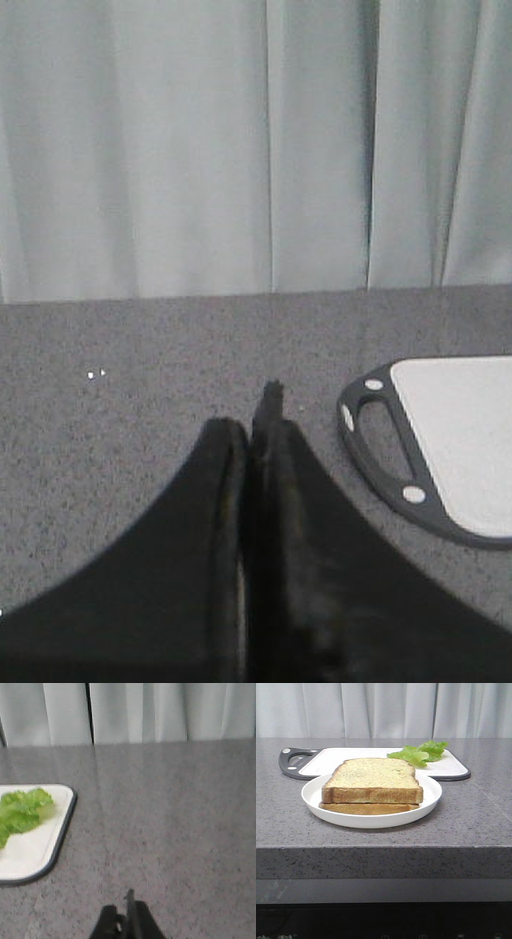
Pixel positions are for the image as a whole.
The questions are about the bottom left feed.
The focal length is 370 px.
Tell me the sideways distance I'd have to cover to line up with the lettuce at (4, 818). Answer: Left 167 mm
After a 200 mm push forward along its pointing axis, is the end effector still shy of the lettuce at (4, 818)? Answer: Yes
